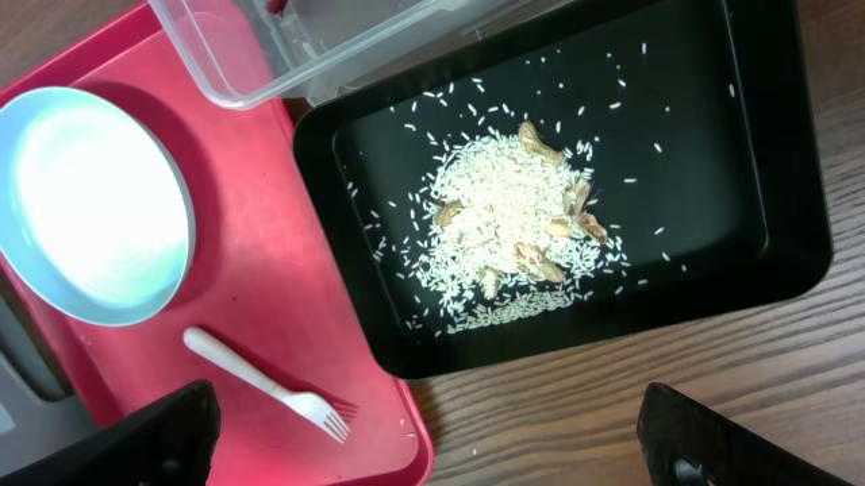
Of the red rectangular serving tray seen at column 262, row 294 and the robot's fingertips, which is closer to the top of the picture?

The red rectangular serving tray seen at column 262, row 294.

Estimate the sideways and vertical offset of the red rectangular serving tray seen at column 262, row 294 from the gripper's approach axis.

Left 13.1 cm / down 10.8 cm.

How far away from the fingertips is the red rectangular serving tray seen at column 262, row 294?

Approx. 27.9 cm.

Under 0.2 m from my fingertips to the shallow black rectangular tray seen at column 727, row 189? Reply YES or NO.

NO.

